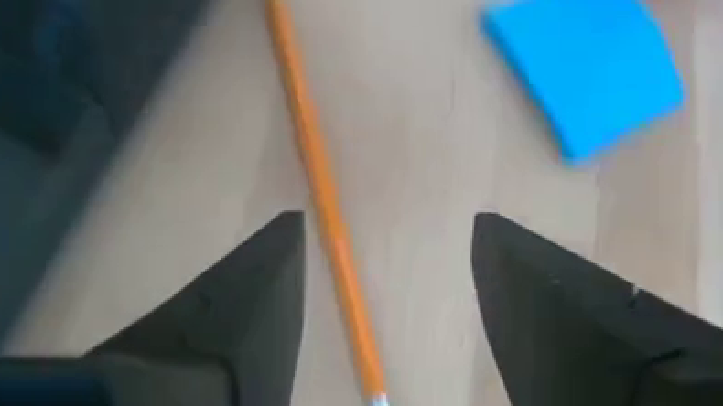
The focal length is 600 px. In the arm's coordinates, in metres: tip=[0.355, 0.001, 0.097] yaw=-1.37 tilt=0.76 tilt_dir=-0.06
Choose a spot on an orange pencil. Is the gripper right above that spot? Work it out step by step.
Orange pencil: pixel (321, 213)
Spot straight below the gripper: (278, 314)
Offset right in the picture ≈ 0.014 m
Offset up in the picture ≈ 0.036 m
Picture right, in the arm's axes = (cos(yaw), sin(yaw)) = (cos(-1.37), sin(-1.37)) = (0.199, -0.980)
Picture up, in the arm's axes = (-sin(yaw), cos(yaw)) = (0.980, 0.199)
Move = offset right * picture right + offset up * picture up = 0.014 * (0.199, -0.980) + 0.036 * (0.980, 0.199) = (0.038, -0.007) m
Target = tip + move = (0.355, 0.001) + (0.038, -0.007) = (0.393, -0.006) m
Distance to move = sqrt(0.038^2 + (-0.007)^2) = 0.039 m
Lined up (within 0.02 m)? 0.039 >= 0.02, so no
